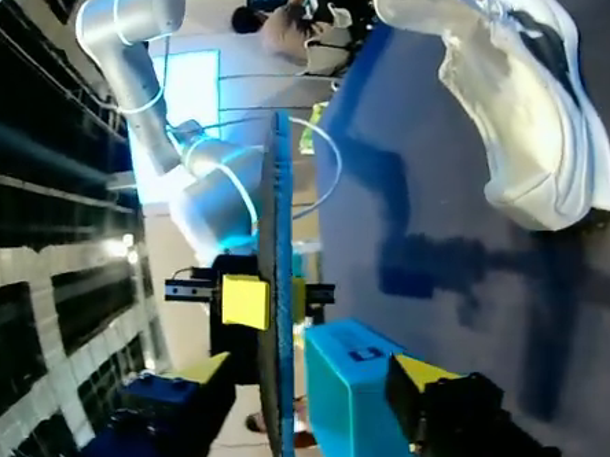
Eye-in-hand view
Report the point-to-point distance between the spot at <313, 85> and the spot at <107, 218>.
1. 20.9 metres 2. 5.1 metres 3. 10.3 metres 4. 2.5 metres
2.
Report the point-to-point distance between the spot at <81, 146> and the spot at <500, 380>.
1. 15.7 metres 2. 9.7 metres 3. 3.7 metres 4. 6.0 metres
4.
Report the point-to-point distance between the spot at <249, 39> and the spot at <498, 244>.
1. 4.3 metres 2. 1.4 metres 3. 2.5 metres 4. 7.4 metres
3.
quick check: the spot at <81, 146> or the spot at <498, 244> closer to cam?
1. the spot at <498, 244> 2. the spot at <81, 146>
1.
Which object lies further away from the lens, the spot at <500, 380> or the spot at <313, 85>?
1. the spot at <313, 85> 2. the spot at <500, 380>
1.
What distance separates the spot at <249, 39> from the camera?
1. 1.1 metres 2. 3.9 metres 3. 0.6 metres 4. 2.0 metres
4.
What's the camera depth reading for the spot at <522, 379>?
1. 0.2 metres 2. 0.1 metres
1.
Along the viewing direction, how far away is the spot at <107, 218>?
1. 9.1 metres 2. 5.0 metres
2.
